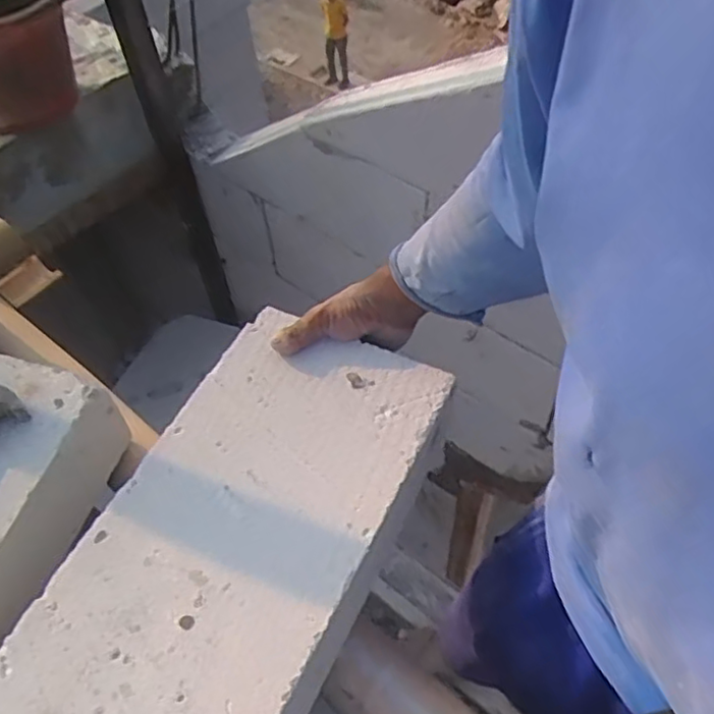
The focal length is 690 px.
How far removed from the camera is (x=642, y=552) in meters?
0.28

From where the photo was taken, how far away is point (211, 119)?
4.484ft

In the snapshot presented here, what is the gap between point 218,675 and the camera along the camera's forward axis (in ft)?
1.48

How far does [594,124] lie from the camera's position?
0.22 m

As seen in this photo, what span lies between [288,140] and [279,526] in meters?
0.71

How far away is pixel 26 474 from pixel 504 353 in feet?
2.34

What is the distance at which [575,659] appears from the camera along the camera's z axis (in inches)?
20.72

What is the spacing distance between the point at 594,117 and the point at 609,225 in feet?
0.11

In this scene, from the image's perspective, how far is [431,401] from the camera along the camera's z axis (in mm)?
577

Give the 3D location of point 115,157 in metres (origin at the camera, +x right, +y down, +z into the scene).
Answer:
(-0.443, -0.366, 1.256)

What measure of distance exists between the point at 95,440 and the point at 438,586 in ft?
2.69

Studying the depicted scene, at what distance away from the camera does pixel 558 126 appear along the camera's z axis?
0.779 feet

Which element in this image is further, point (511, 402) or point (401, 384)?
point (511, 402)

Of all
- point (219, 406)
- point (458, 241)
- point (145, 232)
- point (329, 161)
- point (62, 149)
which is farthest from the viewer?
point (145, 232)

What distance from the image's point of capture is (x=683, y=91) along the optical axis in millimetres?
187

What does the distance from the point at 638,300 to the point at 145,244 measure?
4.525 feet

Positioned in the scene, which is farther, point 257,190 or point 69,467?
point 257,190

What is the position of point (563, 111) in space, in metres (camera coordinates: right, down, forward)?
(0.067, -0.080, 0.235)

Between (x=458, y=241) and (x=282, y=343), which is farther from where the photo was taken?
(x=282, y=343)

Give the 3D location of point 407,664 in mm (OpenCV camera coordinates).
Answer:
(40, 246, 548)

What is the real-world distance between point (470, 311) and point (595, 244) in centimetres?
35.0

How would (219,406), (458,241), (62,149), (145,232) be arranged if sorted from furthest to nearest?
(145,232)
(62,149)
(219,406)
(458,241)

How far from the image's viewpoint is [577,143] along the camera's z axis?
0.23 metres
